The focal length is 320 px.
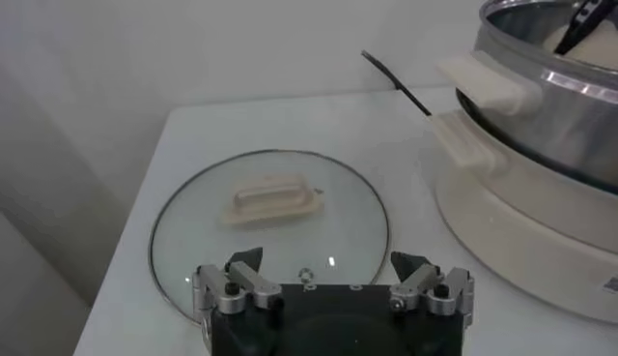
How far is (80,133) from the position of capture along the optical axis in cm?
60.1

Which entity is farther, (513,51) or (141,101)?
(141,101)

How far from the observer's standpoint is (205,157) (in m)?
0.479

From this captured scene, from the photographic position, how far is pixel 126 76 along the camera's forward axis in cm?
54.9

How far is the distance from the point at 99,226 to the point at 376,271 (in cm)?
70.4

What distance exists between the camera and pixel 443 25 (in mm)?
577

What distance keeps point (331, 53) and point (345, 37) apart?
0.118 ft

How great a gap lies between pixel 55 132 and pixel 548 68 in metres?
0.745

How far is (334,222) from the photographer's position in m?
0.374

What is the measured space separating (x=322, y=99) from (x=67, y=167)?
21.02 inches

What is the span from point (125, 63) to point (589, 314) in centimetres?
69.4

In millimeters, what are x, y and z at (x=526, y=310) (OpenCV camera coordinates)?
(205, 123, 298)

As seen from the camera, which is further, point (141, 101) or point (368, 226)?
point (141, 101)

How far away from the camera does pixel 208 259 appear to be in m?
0.340

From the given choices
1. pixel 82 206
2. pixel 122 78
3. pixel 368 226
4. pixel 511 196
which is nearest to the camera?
pixel 511 196

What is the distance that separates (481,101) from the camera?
0.738 feet

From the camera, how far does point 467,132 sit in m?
0.291

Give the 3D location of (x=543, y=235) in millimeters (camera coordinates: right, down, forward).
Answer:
(197, 47, 267)

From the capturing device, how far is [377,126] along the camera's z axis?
0.538 meters

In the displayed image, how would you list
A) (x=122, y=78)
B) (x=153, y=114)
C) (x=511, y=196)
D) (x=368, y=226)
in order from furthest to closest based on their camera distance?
(x=153, y=114)
(x=122, y=78)
(x=368, y=226)
(x=511, y=196)

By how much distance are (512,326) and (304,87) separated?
48.9 cm

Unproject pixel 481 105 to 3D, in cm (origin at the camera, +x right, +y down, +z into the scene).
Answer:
(12.3, -5.3, 22.7)

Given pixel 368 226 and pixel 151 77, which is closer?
pixel 368 226
